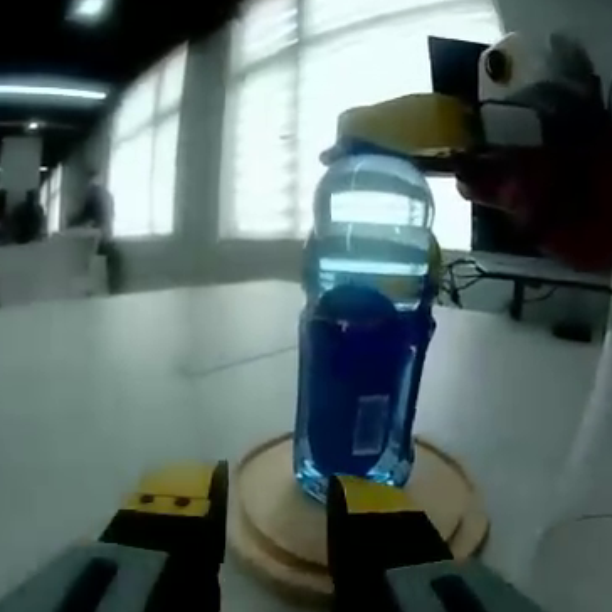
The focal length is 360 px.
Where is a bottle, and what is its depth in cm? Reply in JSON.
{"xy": [370, 259], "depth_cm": 14.5}
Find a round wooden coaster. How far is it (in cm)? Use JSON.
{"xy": [276, 530], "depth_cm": 16.3}
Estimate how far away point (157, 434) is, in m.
0.28
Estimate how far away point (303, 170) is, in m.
1.78
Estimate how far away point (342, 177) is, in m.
0.14
